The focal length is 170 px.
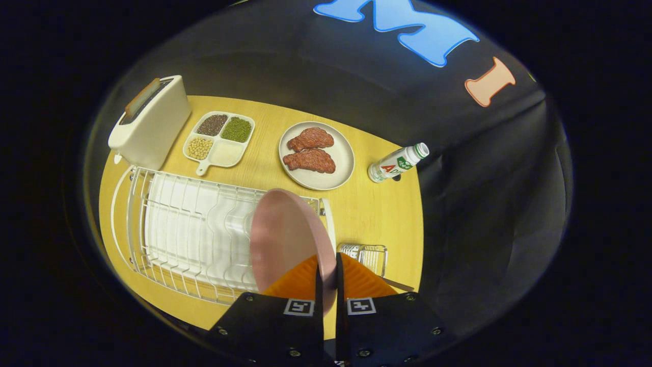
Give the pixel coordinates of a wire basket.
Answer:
(368, 255)

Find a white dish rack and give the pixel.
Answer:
(188, 229)

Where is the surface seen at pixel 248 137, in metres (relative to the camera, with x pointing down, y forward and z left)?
(-0.139, 0.332, 0.188)

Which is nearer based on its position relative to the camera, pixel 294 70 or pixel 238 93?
pixel 294 70

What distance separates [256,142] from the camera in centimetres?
35.0

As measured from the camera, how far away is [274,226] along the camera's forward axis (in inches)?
8.38

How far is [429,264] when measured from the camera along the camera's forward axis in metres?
0.680

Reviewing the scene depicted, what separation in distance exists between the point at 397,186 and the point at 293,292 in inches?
19.90

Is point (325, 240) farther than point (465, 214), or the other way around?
point (465, 214)

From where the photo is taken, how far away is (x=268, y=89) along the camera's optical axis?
0.349 m

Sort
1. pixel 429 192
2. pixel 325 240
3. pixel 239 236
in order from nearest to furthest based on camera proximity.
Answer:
1. pixel 325 240
2. pixel 239 236
3. pixel 429 192

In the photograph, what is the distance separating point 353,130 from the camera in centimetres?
50.5

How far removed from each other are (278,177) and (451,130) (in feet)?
2.097

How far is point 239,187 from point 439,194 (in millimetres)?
852

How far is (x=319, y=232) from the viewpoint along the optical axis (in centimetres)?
12.4

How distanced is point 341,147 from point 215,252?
417 mm

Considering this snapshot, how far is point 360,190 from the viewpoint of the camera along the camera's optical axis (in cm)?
44.3

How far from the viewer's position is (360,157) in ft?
1.575

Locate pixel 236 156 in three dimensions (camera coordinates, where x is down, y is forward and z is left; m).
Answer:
(-0.083, 0.310, 0.201)
